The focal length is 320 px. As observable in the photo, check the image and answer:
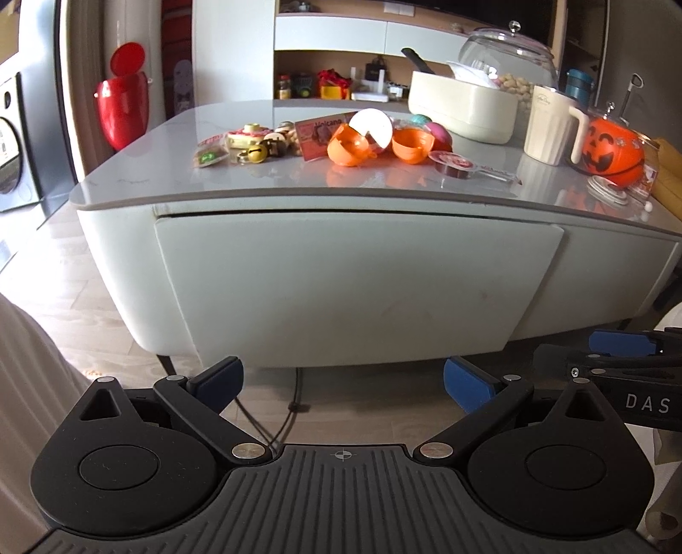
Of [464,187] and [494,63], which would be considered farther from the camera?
[494,63]

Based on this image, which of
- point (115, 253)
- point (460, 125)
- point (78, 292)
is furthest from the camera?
point (78, 292)

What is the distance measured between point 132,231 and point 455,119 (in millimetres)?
509

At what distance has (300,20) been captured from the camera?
3.832 ft

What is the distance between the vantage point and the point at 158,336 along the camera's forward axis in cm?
36.1

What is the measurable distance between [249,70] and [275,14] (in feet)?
1.113

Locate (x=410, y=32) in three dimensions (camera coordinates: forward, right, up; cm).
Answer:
(123.4, 35.2, 128.0)

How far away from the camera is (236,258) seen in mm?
292

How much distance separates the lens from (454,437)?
2.56 inches

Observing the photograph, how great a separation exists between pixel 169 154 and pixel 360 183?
256 millimetres

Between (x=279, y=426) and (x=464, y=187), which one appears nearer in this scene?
(x=464, y=187)

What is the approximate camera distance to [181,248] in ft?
0.911

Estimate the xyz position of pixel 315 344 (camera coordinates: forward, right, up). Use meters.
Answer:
(0.380, -0.031, -0.074)

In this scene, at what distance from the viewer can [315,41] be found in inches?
49.57

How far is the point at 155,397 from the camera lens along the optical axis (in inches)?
3.22

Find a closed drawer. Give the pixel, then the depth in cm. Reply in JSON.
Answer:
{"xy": [358, 285], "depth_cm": 32.8}

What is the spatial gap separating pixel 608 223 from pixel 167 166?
22.33 inches

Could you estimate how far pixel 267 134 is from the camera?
12.90 inches
